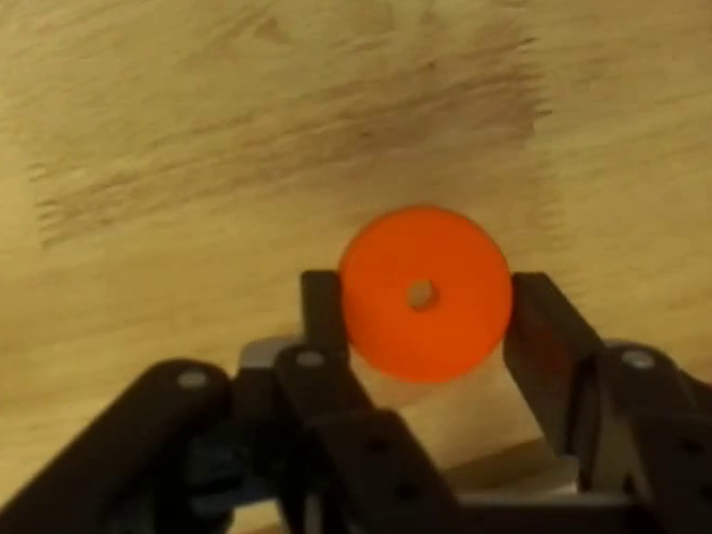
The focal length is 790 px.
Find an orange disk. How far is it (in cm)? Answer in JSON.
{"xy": [427, 339], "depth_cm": 15.6}
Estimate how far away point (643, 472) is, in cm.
9.2
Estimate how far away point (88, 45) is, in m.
0.20
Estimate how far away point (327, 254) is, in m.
0.21
